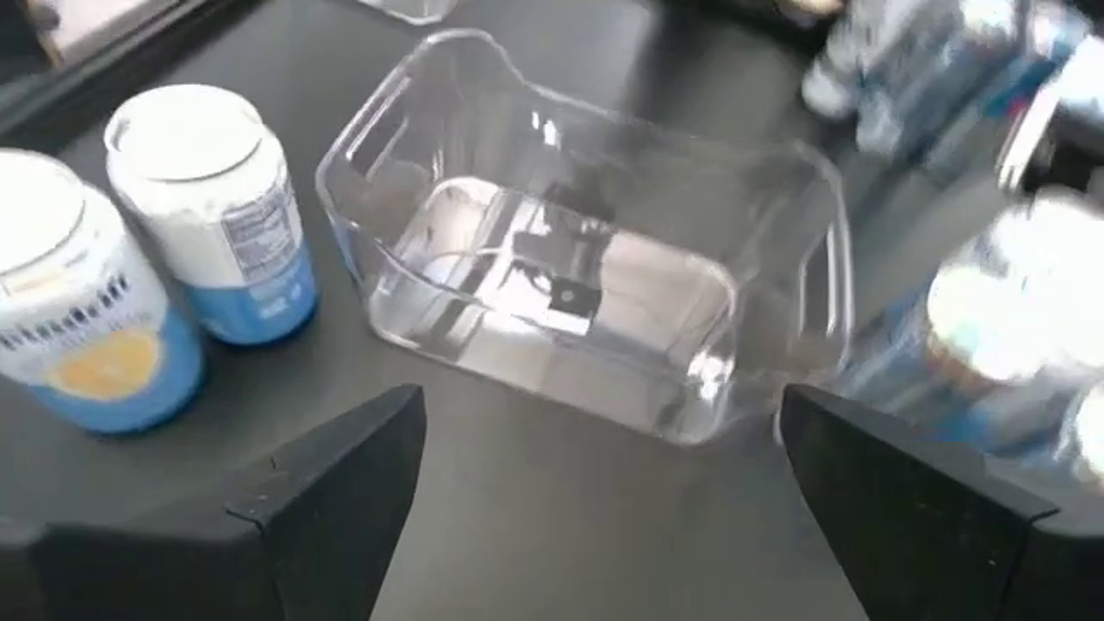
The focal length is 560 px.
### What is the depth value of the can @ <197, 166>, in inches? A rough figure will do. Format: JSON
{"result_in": 8}

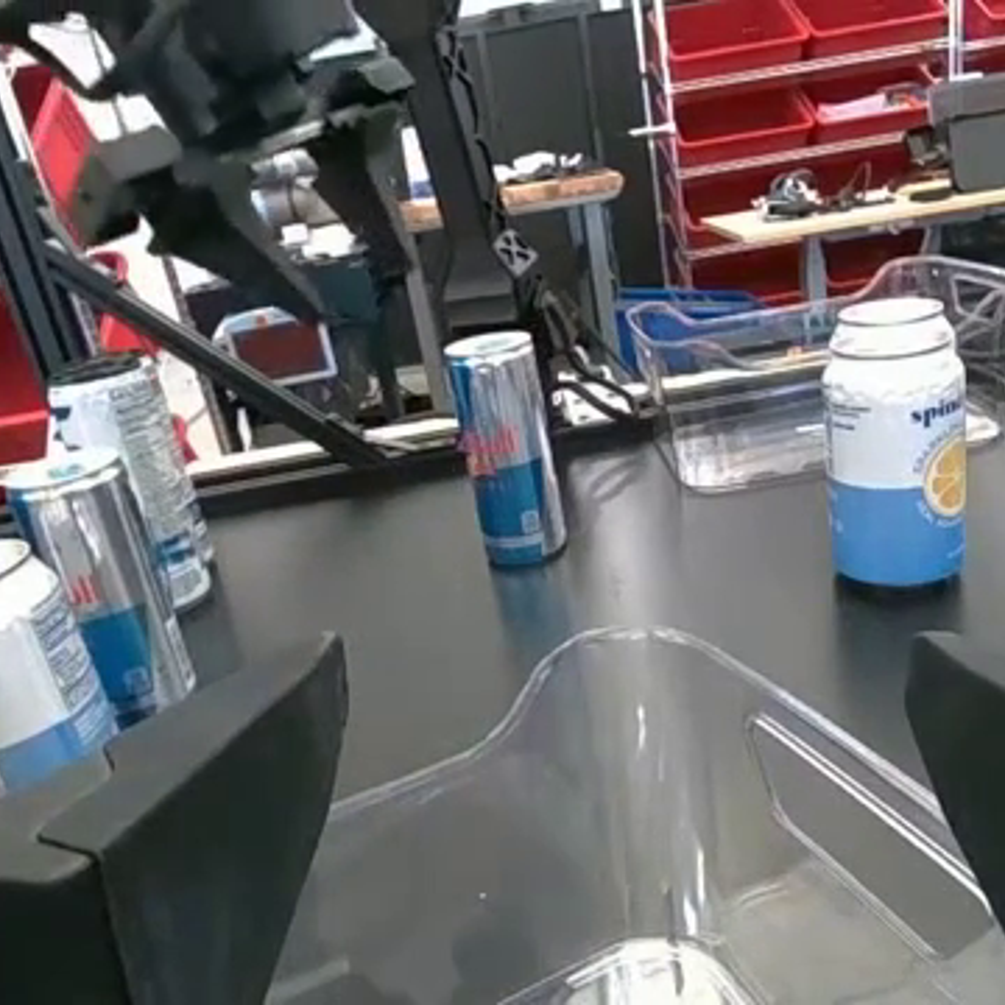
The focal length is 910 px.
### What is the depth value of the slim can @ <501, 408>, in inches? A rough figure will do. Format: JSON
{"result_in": 21}

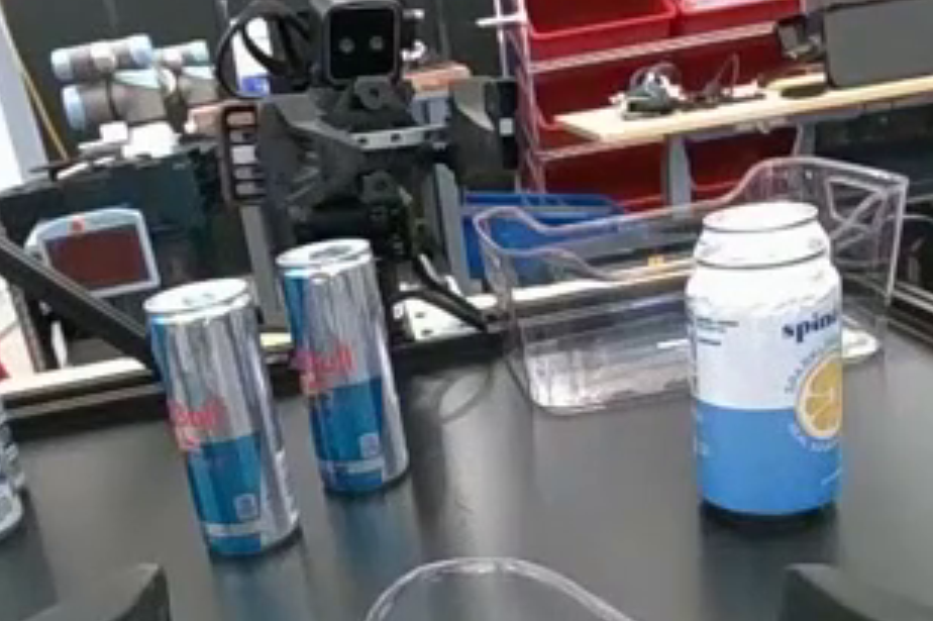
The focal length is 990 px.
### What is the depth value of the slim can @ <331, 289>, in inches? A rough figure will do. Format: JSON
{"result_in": 21}

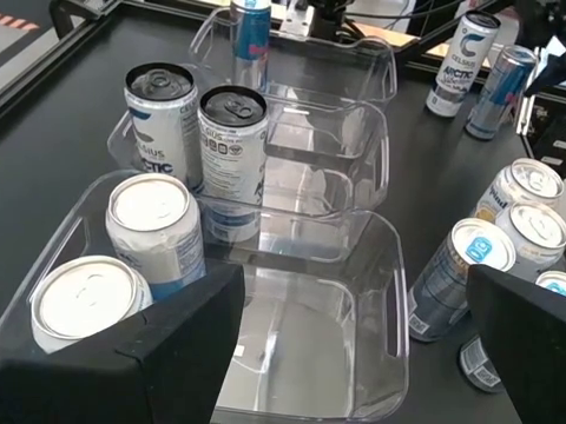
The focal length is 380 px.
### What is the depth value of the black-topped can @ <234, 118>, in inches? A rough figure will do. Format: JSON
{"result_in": 12}

